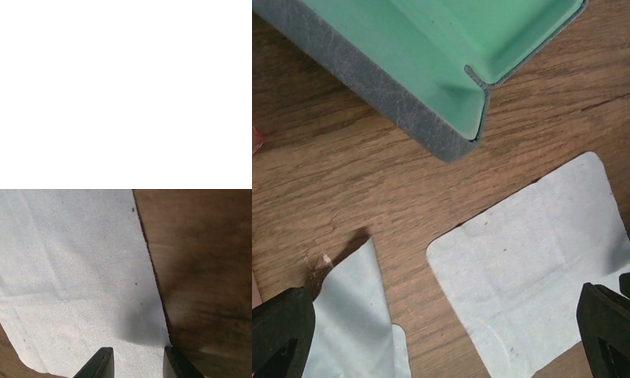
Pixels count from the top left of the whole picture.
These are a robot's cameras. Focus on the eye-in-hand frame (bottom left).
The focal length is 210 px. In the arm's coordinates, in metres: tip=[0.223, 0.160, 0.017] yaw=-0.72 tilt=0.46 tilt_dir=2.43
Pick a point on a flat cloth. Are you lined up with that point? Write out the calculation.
Flat cloth: pixel (63, 274)
Where the gripper would land: (145, 349)
Gap right in the picture: about -0.046 m
Gap up in the picture: about 0.031 m
Picture right, in the arm's axes = (cos(yaw), sin(yaw)) = (cos(-0.72), sin(-0.72)) = (0.752, -0.659)
Picture up, in the arm's axes = (-sin(yaw), cos(yaw)) = (0.659, 0.752)
Move = gap right * picture right + gap up * picture up = -0.046 * (0.752, -0.659) + 0.031 * (0.659, 0.752) = (-0.014, 0.054) m
Target = tip + move = (0.223, 0.160) + (-0.014, 0.054) = (0.209, 0.214) m
Distance to move = sqrt((-0.014)^2 + 0.054^2) = 0.056 m
Lined up (within 0.02 m)? 0.056 >= 0.02, so no
